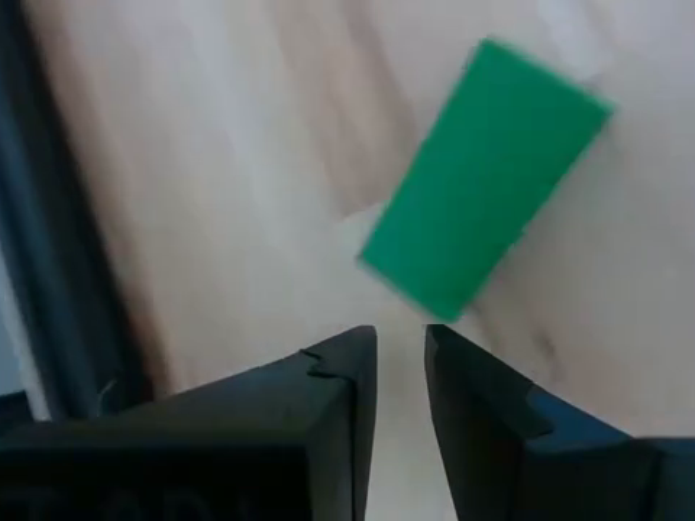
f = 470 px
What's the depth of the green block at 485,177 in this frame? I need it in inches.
4.0 in

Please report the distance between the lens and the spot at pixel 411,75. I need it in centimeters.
12.2 cm

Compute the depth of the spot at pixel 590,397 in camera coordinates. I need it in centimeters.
10.8 cm

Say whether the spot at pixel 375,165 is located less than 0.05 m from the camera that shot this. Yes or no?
no

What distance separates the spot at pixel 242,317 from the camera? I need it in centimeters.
13.4 cm

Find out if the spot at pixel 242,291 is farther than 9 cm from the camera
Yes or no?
yes

